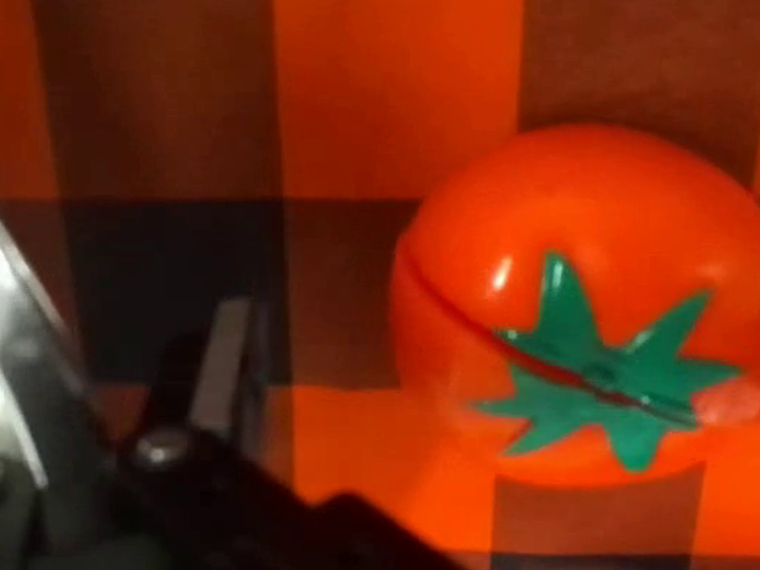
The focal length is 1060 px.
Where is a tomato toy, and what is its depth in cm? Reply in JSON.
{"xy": [589, 285], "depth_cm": 15.6}
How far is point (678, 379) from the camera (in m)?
0.16
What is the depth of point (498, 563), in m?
0.22
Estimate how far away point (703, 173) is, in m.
0.16
